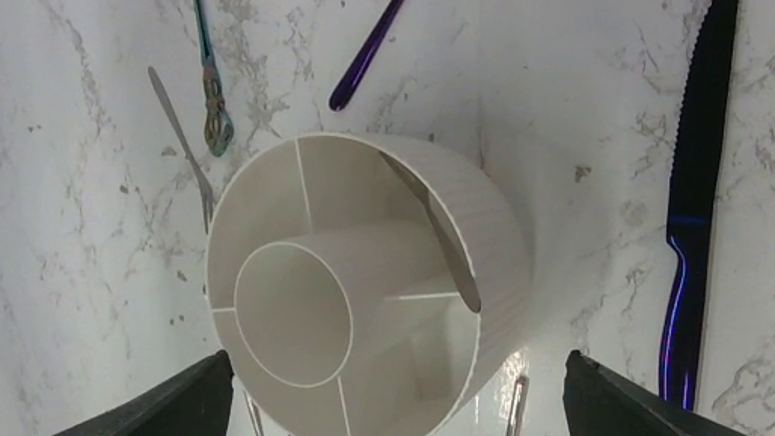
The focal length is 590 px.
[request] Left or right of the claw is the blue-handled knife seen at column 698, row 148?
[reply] right
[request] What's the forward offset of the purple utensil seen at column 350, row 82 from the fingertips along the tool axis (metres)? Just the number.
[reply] 0.230
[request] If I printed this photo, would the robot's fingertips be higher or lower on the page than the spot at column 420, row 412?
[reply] higher
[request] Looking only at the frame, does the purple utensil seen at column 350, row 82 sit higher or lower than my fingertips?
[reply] higher
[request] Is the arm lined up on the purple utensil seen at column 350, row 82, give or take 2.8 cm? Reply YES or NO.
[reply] NO
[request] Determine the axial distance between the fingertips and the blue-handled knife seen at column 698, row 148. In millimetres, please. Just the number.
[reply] 135
